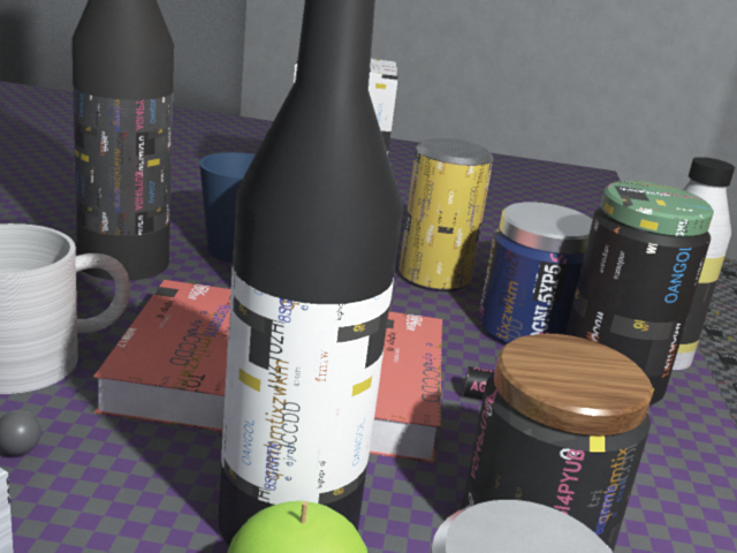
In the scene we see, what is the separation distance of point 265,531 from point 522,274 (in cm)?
34.1

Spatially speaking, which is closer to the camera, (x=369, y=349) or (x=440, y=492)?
(x=369, y=349)

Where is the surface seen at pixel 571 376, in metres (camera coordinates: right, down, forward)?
(0.102, 0.050, 0.438)

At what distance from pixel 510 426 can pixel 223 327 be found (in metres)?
0.25

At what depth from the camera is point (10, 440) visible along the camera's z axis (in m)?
0.48

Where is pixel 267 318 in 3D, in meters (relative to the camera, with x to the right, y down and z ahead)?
(-0.045, 0.019, 0.388)

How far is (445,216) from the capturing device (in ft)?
2.41

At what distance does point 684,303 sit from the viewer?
591mm

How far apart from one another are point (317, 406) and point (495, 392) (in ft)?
0.33

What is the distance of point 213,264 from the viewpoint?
30.15 inches

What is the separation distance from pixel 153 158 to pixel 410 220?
221 mm

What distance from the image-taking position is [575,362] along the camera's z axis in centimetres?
45.2

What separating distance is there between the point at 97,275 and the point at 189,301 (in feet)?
0.40

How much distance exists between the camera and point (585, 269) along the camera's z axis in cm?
61.1

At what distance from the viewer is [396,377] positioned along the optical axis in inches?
22.60

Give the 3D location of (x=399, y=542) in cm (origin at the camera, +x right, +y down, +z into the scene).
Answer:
(1.6, 14.2, 47.0)

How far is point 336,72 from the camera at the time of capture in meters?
0.36

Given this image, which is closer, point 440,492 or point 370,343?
point 370,343

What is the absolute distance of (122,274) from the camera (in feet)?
1.95

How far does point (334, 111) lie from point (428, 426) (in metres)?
0.23
